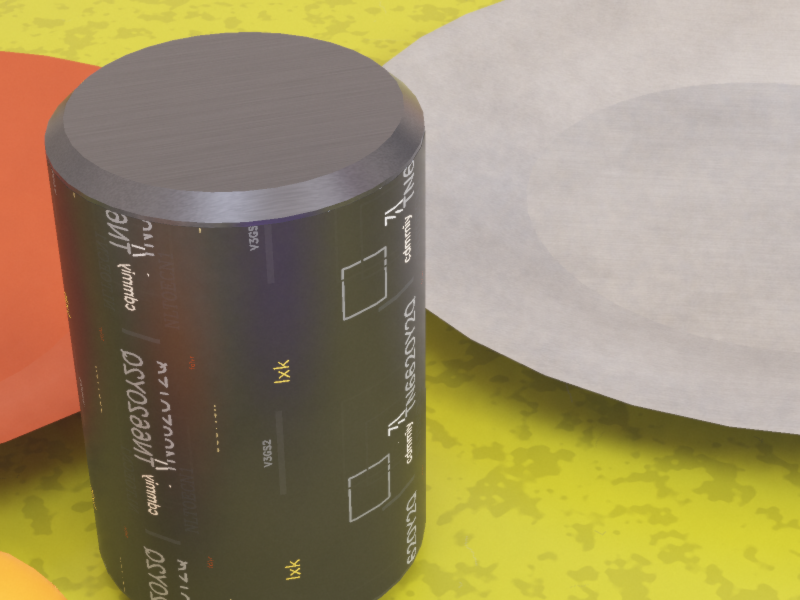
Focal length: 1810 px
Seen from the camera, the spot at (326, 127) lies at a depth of 345mm.
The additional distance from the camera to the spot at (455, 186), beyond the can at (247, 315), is 187mm.
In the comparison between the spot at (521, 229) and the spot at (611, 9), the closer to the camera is the spot at (521, 229).
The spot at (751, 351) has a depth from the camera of 463mm.
